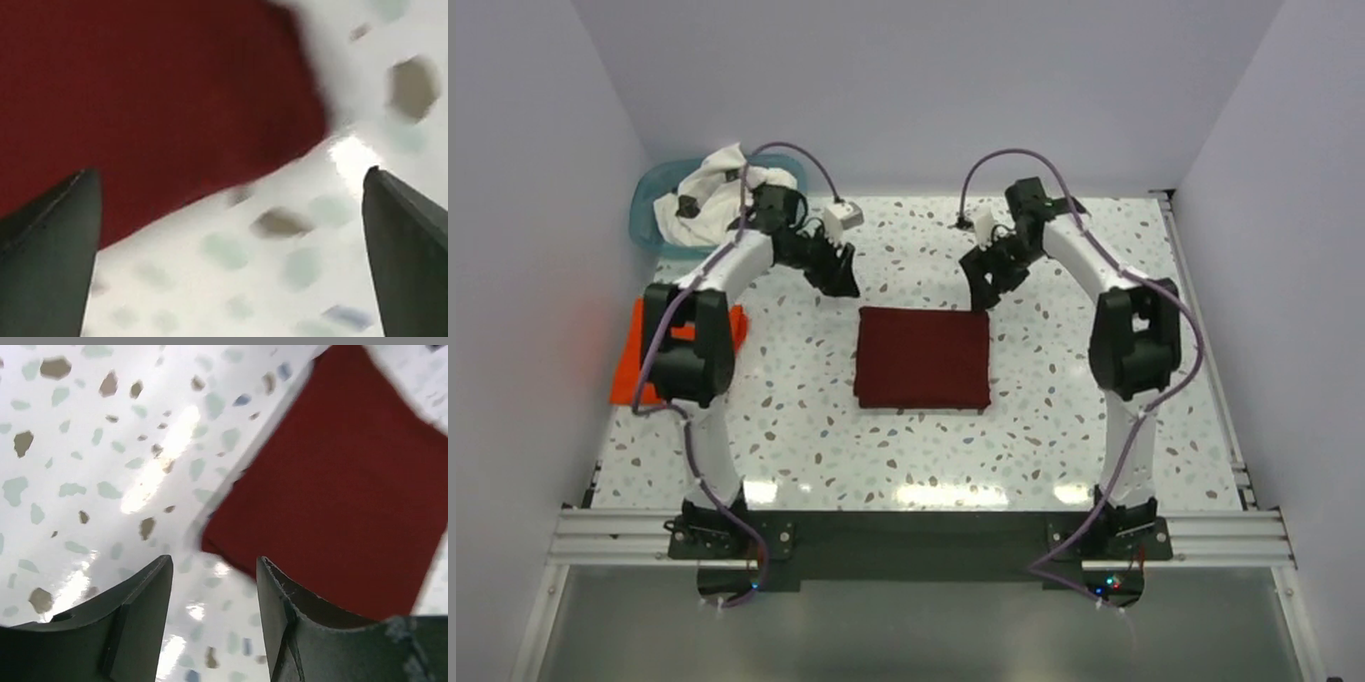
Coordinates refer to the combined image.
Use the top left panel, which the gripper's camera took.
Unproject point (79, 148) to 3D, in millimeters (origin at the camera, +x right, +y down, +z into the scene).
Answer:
(-53, -7, 229)

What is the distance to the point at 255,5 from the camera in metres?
0.20

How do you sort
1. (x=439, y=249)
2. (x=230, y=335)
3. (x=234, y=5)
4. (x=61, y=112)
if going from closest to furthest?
1. (x=439, y=249)
2. (x=234, y=5)
3. (x=61, y=112)
4. (x=230, y=335)

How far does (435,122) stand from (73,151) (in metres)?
0.13

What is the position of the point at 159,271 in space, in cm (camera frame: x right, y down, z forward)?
(-2.6, 4.2, 26.0)

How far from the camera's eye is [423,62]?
7.47 inches

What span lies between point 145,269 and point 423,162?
122mm

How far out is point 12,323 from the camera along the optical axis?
9.4 centimetres

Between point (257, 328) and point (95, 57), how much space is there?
127 millimetres

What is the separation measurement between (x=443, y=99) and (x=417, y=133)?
0.01 meters

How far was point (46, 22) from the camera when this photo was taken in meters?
0.21

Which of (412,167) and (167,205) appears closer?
(412,167)

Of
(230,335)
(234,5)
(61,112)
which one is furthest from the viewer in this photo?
(230,335)

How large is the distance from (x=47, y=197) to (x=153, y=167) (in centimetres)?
10.3

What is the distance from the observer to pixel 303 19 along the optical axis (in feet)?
0.64

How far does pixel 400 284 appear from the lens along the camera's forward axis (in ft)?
0.39

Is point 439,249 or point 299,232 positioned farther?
point 299,232

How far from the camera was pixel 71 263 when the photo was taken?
124 millimetres

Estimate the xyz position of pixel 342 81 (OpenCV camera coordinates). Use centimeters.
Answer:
(3.9, -2.9, 20.0)

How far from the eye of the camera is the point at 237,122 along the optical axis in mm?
212

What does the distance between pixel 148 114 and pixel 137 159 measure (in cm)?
1.9

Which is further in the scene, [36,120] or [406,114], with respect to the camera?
[36,120]

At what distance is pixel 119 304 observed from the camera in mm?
275
